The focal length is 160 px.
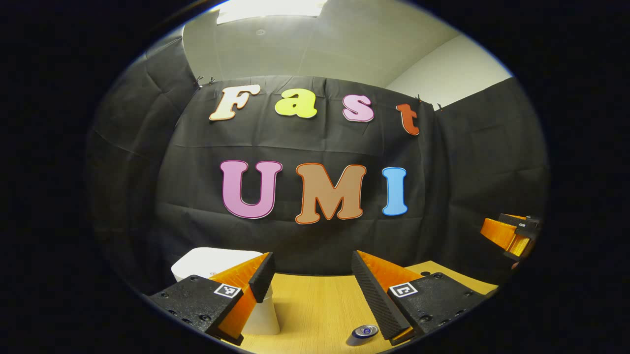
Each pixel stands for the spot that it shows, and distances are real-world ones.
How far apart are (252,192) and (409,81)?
1940 millimetres

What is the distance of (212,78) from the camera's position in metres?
0.76

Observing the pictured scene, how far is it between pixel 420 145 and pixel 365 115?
381mm

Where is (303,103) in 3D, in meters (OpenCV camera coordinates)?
(-0.062, -0.467, 0.763)

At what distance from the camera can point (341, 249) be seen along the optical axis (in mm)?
676

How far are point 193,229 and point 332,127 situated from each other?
931 millimetres

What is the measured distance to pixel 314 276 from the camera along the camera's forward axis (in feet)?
2.12

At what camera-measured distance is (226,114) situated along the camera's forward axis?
0.70 m

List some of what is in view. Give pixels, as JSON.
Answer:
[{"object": "closed white bin", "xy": [212, 259]}]

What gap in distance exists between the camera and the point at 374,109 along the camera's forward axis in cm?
77.7

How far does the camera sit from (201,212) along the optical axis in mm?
597

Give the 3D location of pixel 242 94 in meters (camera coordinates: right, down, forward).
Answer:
(-0.441, -0.585, 0.745)

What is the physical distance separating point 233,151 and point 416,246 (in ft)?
3.69

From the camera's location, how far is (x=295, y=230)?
661 millimetres

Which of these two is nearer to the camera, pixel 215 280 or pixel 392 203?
pixel 215 280

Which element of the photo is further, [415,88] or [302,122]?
[415,88]

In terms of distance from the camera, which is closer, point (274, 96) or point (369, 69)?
point (274, 96)

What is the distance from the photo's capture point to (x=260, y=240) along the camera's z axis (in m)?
0.64
